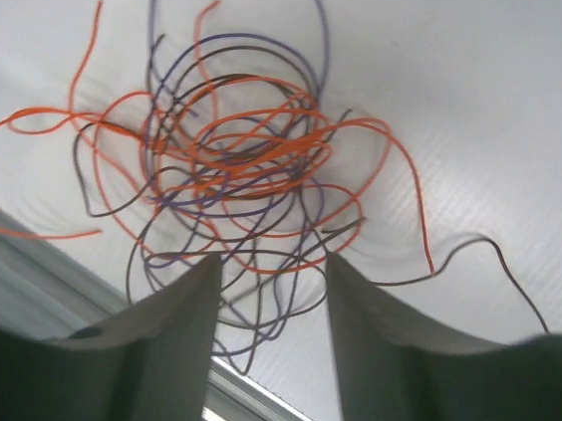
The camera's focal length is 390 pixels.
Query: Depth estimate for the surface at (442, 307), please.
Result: Around 23.5 cm.
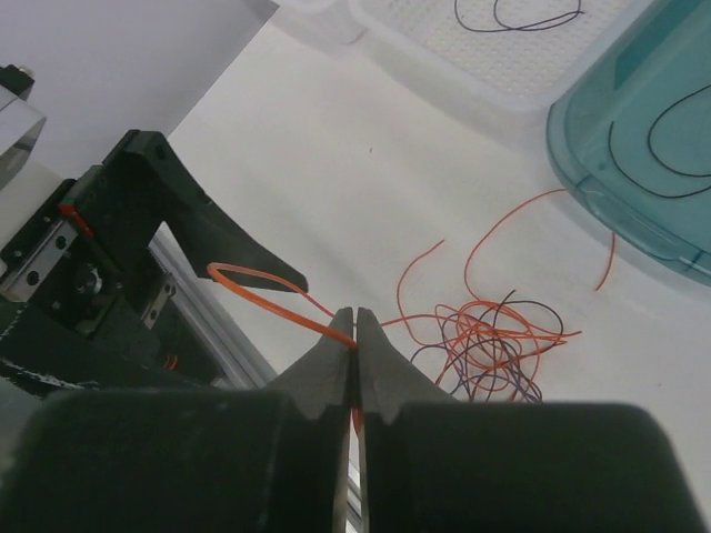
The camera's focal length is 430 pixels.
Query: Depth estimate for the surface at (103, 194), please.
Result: Around 20.7 cm.
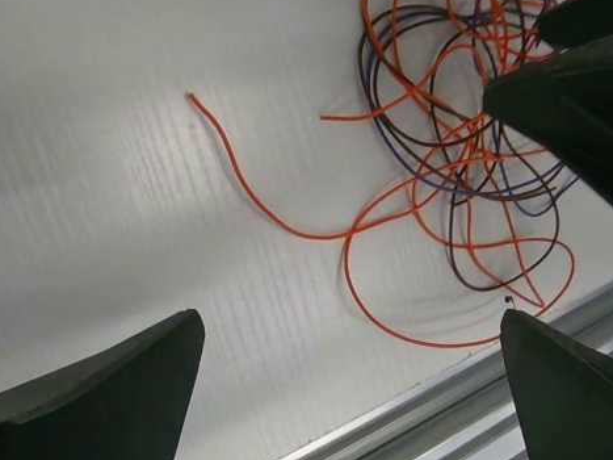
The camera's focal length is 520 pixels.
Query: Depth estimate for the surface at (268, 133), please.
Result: Around 22.1 cm.
